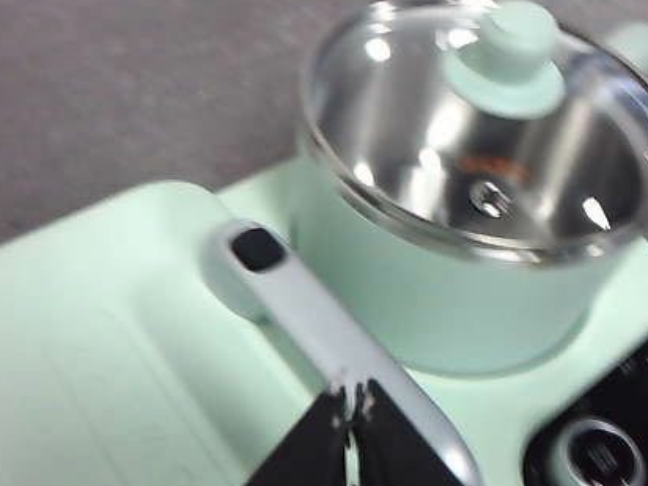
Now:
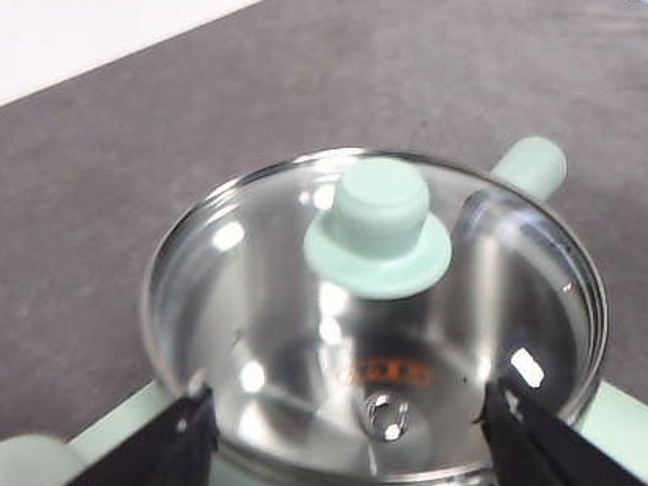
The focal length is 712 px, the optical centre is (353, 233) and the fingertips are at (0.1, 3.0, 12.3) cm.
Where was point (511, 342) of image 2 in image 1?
[580, 192]
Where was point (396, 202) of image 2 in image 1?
[533, 37]
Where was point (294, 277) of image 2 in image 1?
[415, 107]
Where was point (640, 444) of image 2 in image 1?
out of view
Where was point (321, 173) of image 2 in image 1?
[460, 15]
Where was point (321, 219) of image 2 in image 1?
[457, 50]
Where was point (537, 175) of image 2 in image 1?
[640, 55]
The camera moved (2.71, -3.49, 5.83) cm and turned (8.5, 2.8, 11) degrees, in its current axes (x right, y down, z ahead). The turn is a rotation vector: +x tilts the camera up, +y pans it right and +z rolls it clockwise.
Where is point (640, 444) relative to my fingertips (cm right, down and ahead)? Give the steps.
Match in image 1: out of view, so can't triangulate
Estimated depth ≈ 30.6 cm
Right of the camera = (x − centre x) × depth / focal length = (640 − 353) × 30.6 / 712 = 12.3 cm
Down from the camera = (y − centre y) × depth / focal length = (444 − 233) × 30.6 / 712 = 9.1 cm
From the fingertips = (right, down, depth) − fingertips = (12.3, 9.1, 30.6) − (0.1, 3.0, 12.3) = (12.2, 6.1, 18.3) cm
Is that point where the fingertips would close? no
